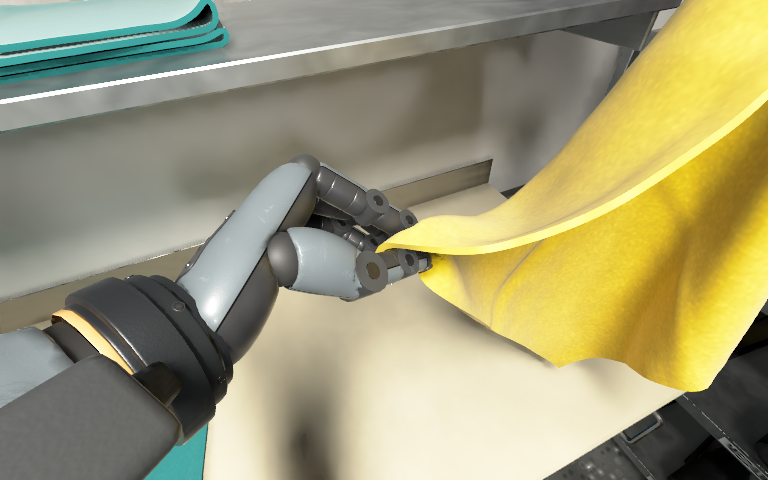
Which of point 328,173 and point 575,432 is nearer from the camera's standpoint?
point 328,173

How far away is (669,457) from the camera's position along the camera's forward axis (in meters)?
1.070

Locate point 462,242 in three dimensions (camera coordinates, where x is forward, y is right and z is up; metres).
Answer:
(0.194, 0.045, -0.001)

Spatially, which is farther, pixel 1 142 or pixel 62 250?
pixel 62 250

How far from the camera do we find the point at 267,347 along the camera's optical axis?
0.578 metres

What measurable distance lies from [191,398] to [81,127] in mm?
572

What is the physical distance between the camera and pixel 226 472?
17.62 inches

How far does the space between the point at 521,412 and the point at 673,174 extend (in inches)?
14.46

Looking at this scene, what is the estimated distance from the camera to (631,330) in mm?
370

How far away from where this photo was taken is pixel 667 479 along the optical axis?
3.377ft

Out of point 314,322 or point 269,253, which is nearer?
point 269,253

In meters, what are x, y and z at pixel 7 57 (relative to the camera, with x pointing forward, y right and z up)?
(0.228, -0.256, 0.124)

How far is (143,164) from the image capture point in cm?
54.6

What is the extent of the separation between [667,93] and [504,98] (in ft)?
2.059

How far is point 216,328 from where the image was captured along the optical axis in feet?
0.394

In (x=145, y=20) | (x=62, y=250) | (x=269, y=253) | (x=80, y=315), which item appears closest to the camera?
(x=80, y=315)

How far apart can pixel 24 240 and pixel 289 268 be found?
679 millimetres

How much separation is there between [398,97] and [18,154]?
1.945 ft

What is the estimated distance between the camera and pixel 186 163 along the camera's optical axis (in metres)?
0.571

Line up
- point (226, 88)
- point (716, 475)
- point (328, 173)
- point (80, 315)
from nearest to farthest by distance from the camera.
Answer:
1. point (80, 315)
2. point (328, 173)
3. point (226, 88)
4. point (716, 475)

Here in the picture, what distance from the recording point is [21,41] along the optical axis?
242mm

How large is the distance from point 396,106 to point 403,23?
0.346 m

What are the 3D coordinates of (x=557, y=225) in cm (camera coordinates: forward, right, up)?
(17.3, 9.0, 0.7)
